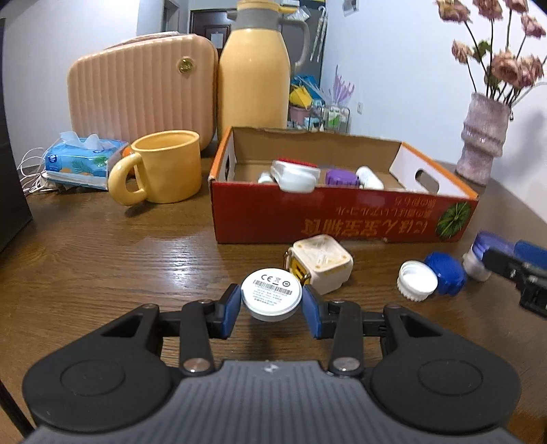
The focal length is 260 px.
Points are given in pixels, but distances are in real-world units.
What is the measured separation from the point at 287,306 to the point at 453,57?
1232mm

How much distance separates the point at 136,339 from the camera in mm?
67

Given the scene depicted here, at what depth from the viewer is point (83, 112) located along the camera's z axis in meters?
0.36

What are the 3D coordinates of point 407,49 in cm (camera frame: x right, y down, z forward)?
(74.9, -99.2, 100.7)

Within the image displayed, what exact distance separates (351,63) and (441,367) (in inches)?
91.03

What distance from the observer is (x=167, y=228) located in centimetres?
27.6

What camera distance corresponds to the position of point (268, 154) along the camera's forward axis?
434 mm

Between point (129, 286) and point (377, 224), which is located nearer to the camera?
point (129, 286)

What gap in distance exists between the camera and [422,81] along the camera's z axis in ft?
3.15

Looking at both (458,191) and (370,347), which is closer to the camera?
(370,347)

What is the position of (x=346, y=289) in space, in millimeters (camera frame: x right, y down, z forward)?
(66, 55, 220)

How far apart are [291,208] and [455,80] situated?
1.09 m

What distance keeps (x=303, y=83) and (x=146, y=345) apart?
2717 mm

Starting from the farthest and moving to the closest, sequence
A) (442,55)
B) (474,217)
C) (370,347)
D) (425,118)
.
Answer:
(425,118)
(442,55)
(474,217)
(370,347)

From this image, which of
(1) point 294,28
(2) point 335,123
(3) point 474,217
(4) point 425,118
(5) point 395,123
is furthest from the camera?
(1) point 294,28

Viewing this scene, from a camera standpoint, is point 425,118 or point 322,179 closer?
point 322,179

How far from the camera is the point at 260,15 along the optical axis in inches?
13.28

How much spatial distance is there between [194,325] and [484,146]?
723mm

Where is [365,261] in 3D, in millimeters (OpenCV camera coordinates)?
(96, 35, 251)

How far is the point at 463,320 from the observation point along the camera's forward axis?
0.18 meters

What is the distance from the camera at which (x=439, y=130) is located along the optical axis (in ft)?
3.02

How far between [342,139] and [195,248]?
32.2 centimetres

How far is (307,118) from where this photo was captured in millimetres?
2306
